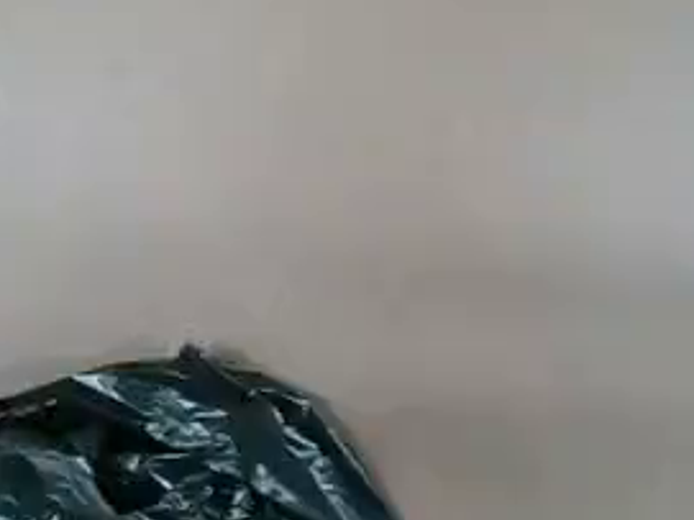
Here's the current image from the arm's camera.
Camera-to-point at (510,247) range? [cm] 58.8 centimetres
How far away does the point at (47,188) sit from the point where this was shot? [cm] 55.9 centimetres
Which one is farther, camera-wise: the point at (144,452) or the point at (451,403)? The point at (451,403)
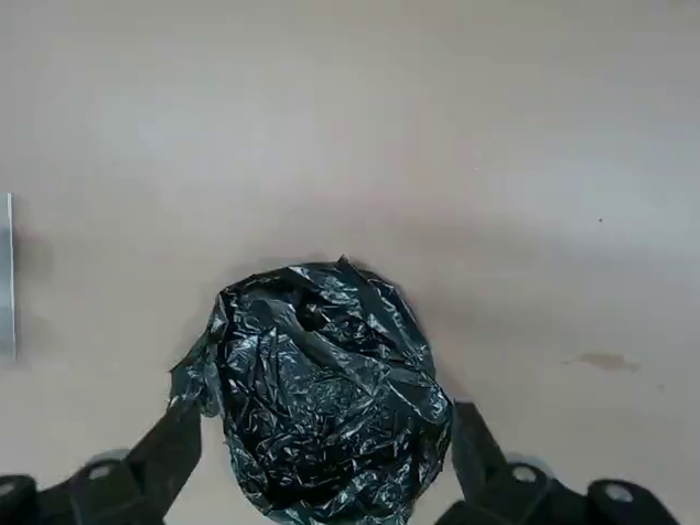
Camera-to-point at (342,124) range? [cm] 52.3 centimetres
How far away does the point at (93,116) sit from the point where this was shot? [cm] 52.5 centimetres
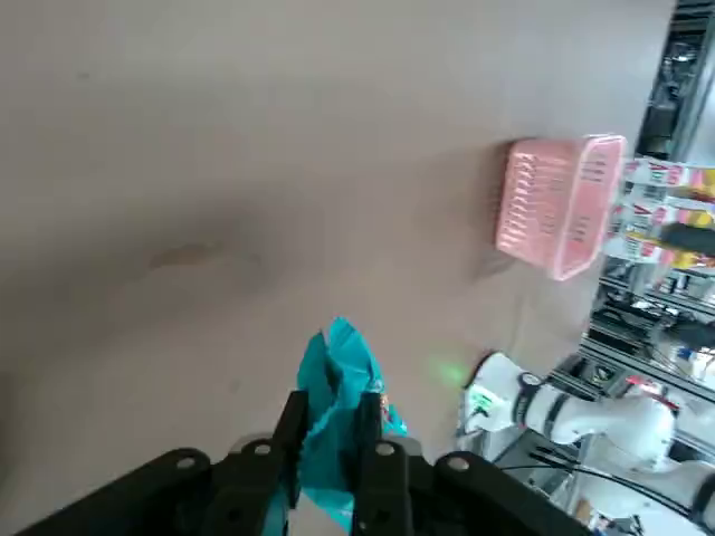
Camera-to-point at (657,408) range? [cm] 84.8 centimetres
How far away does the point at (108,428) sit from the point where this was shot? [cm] 48.6 centimetres
